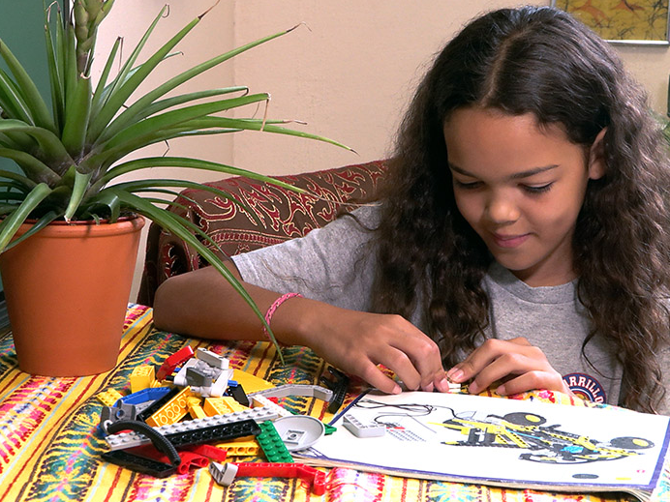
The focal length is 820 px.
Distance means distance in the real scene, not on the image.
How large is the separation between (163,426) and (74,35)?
0.41m

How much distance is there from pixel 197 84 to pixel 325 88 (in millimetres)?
532

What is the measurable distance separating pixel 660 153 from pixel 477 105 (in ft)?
1.37

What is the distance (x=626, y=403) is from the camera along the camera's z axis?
118 centimetres

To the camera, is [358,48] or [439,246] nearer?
[439,246]

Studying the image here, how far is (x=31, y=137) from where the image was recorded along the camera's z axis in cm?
82

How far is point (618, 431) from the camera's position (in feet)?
2.41

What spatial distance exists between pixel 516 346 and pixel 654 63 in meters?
2.05

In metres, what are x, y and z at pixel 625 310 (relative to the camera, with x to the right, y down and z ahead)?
(0.42, 0.09, 1.18)

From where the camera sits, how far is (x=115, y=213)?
0.84 metres

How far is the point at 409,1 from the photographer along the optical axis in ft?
8.77

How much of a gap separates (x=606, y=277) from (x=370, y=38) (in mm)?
1702

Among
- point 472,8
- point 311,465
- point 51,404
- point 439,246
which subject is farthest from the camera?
point 472,8

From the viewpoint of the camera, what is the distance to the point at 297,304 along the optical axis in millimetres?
1013

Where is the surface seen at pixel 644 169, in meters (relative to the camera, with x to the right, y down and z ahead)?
(0.47, -0.12, 1.23)

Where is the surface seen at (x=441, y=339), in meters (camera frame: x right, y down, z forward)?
(0.16, 0.13, 1.23)

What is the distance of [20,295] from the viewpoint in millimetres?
834

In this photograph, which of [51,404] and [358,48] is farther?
[358,48]

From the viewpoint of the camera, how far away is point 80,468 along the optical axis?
2.12ft

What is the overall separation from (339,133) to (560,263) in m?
1.60

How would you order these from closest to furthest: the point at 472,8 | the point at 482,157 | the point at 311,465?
the point at 311,465
the point at 482,157
the point at 472,8

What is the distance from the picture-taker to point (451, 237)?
4.18ft
